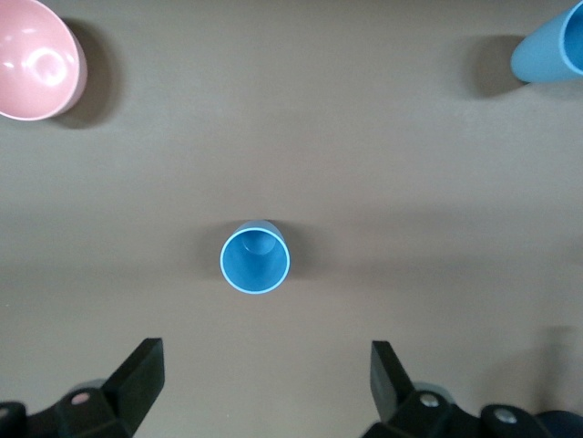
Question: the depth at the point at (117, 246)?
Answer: 503 mm

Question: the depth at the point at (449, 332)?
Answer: 539 mm

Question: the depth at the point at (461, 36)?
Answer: 448 mm

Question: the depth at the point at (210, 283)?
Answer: 517 mm

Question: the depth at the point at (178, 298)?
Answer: 522 mm

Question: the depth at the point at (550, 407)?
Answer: 572 mm

